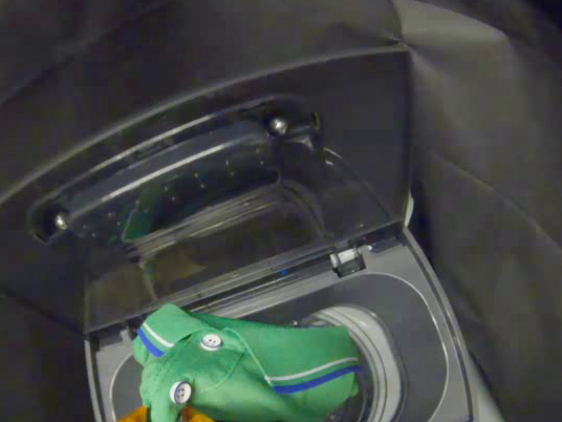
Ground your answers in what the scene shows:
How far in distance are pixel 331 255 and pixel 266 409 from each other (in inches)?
8.57

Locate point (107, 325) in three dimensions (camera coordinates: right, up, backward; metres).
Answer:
(-0.181, -0.139, -0.304)

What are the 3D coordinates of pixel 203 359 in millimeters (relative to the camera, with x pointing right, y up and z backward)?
(-34, -81, -144)

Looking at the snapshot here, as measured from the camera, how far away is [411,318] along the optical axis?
302 millimetres

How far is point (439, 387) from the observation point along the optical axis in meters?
0.240

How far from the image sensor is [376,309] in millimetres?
344

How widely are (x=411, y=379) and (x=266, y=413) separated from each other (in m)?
0.219

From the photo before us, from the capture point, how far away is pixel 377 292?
1.099ft

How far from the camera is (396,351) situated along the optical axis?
1.021ft

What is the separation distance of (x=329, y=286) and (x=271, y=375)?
0.194 metres

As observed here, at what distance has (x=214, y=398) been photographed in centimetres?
12.9

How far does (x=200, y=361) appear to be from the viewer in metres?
0.142

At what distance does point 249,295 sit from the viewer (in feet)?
1.091

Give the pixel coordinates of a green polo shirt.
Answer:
(258, 382)
